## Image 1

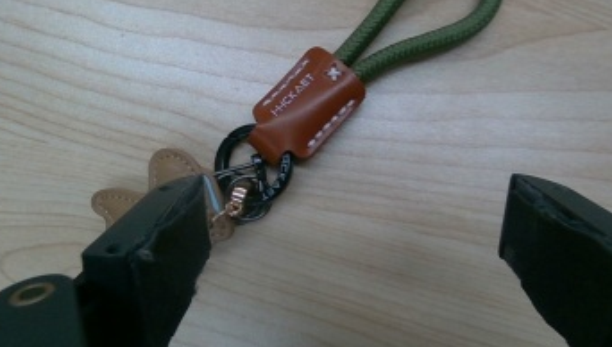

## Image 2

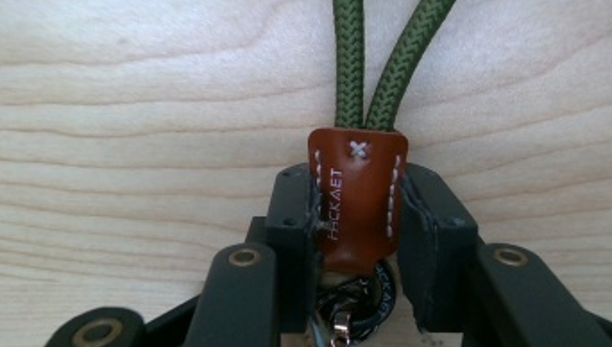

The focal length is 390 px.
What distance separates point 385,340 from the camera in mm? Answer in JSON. {"value_mm": 116}
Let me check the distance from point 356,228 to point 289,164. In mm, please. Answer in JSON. {"value_mm": 35}
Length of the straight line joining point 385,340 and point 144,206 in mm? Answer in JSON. {"value_mm": 84}
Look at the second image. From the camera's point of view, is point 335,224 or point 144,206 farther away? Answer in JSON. {"value": "point 144,206"}
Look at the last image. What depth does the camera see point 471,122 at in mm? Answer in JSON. {"value_mm": 106}
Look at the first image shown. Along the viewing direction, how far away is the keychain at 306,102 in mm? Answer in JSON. {"value_mm": 125}
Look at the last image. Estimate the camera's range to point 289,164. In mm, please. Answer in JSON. {"value_mm": 113}
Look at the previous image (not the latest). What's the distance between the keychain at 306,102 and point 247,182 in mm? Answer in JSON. {"value_mm": 33}
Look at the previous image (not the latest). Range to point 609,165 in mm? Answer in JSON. {"value_mm": 130}
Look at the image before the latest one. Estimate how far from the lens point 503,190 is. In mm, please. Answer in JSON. {"value_mm": 131}
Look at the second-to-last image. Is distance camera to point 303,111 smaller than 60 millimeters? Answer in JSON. {"value": false}
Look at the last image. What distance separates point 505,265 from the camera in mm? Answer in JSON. {"value_mm": 66}
